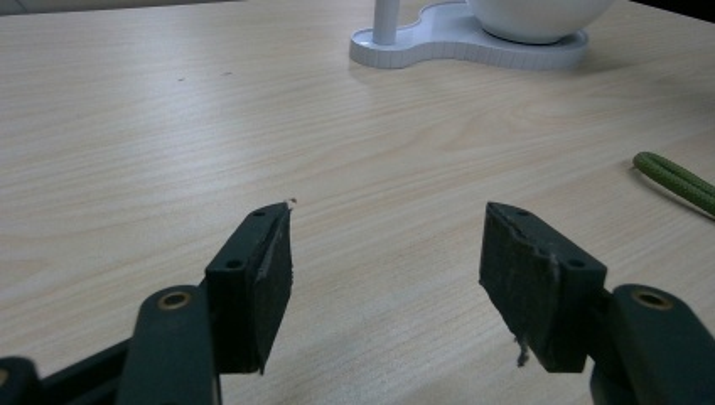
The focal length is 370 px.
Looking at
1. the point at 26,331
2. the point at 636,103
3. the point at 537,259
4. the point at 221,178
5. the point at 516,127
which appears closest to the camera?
the point at 537,259

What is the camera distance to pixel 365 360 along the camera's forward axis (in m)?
0.123

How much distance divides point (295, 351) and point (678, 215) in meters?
0.205

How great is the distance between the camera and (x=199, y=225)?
0.163m

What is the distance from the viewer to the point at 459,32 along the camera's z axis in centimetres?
34.4

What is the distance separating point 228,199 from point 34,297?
7.9cm

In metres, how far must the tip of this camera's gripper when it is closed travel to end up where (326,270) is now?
0.047

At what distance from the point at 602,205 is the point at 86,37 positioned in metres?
0.414

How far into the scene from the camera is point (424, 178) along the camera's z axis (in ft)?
0.655

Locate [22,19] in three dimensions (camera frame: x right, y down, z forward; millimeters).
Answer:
(-313, -171, 341)

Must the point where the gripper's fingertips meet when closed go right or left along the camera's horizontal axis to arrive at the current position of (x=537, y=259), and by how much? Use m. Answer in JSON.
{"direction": "right", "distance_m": 0.027}

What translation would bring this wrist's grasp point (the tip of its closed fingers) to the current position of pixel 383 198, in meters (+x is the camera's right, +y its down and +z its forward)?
(0.003, -0.010, 0.071)

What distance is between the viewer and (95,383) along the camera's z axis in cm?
6.0

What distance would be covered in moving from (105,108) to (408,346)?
0.766ft

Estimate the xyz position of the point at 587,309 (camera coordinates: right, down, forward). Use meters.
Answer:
(0.043, 0.020, 0.069)

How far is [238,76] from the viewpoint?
0.277 metres

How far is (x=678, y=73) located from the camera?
13.50 inches

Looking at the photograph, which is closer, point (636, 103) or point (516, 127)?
point (516, 127)

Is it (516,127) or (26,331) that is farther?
(516,127)

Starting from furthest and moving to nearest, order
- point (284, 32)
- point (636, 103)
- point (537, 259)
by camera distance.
point (284, 32)
point (636, 103)
point (537, 259)

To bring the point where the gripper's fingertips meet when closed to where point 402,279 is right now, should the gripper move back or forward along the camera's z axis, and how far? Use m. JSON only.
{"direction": "forward", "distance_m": 0.035}

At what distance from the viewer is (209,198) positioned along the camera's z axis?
176mm

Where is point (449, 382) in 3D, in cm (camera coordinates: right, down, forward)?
(3.0, 5.9, 12.0)

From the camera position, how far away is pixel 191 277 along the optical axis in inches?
5.60

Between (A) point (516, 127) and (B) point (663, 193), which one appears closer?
(B) point (663, 193)

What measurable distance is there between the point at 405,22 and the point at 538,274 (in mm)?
390

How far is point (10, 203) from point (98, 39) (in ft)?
0.719
